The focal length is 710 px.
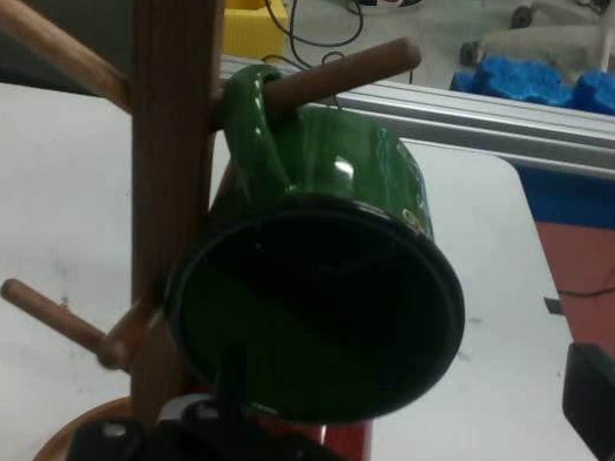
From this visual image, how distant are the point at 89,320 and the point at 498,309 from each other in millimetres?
310

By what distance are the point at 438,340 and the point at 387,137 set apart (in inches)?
2.74

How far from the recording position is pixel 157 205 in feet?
0.73

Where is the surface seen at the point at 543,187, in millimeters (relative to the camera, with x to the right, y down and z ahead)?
(332, -61, 1017)

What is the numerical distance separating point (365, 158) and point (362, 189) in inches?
0.73

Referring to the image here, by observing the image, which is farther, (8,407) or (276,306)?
(8,407)

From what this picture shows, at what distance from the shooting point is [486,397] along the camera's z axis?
49.7 cm

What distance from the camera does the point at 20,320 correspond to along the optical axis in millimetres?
481

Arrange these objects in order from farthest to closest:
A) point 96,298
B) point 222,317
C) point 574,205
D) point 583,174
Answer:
1. point 574,205
2. point 583,174
3. point 96,298
4. point 222,317

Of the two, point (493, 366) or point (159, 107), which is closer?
point (159, 107)

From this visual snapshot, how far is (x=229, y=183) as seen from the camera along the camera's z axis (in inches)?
9.21

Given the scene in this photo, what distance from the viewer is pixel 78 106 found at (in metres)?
0.68

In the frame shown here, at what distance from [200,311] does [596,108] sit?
0.91 metres

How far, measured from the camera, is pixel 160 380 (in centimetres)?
28.3

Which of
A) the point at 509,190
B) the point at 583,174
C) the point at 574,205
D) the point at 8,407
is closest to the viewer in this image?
the point at 8,407

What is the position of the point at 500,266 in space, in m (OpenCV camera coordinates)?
(0.162, 0.031, 0.606)

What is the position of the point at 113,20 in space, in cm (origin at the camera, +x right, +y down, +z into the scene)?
(-22.5, -24.4, 82.3)

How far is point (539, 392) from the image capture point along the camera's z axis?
0.51m

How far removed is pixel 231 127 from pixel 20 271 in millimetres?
369

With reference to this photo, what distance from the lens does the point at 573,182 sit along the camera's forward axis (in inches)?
40.05

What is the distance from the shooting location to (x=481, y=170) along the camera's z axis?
71.3 centimetres

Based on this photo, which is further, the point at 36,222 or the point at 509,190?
the point at 509,190

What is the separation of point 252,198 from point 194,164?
0.02m
